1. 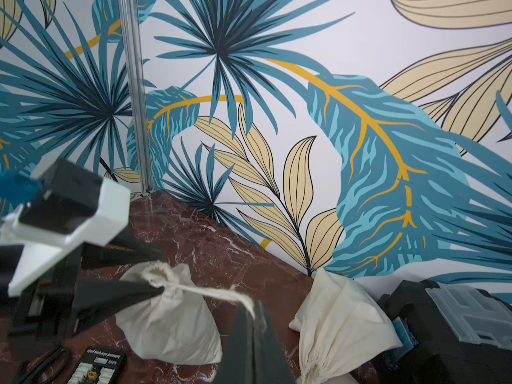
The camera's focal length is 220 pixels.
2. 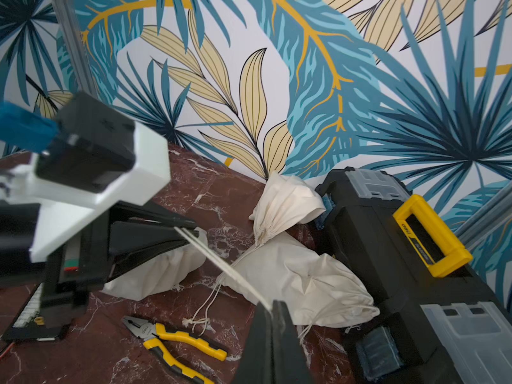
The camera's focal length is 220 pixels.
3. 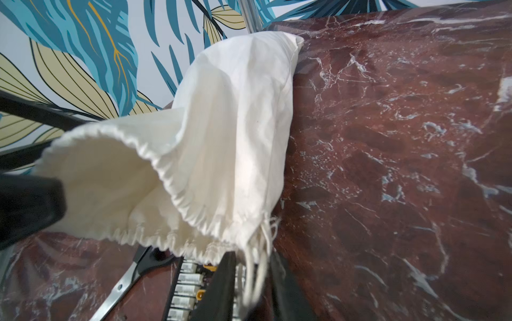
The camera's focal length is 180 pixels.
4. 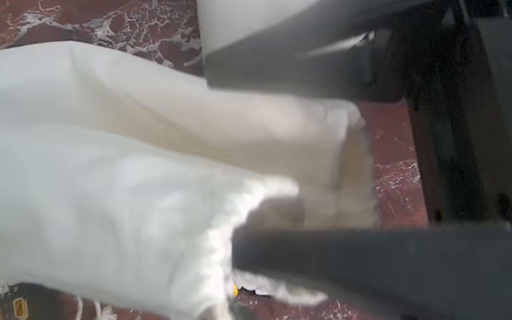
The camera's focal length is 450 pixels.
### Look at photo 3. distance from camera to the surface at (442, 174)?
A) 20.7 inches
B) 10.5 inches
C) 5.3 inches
C

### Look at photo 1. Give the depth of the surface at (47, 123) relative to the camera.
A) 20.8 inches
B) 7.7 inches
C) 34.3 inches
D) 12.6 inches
A

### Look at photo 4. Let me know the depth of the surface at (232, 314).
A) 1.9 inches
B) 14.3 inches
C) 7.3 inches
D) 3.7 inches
D

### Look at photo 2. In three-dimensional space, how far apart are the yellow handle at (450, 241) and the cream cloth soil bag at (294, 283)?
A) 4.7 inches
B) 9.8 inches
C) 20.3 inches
B

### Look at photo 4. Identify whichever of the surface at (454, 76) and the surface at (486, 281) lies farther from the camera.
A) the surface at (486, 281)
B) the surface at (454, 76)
B

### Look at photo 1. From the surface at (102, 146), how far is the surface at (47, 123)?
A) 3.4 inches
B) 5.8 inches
B

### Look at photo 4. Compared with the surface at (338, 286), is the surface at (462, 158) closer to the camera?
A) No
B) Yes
A

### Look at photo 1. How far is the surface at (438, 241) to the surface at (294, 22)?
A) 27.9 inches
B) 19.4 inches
B

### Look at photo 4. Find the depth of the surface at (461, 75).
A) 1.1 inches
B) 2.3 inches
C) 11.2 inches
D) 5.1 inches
D

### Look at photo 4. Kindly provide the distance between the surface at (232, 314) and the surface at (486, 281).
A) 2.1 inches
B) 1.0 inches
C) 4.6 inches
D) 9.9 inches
A

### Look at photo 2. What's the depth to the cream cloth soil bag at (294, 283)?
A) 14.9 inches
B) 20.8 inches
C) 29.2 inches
A

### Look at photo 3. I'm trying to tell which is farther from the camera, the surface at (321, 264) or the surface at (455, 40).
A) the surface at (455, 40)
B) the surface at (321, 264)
A

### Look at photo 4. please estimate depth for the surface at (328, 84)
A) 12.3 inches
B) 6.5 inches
B

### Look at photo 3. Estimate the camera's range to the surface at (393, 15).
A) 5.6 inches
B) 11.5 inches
B

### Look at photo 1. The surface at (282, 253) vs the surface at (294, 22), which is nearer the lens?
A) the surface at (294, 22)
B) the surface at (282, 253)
A

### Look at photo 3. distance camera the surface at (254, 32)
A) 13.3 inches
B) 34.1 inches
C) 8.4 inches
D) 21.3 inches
D

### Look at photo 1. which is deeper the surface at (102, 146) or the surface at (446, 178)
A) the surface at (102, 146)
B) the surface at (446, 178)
A

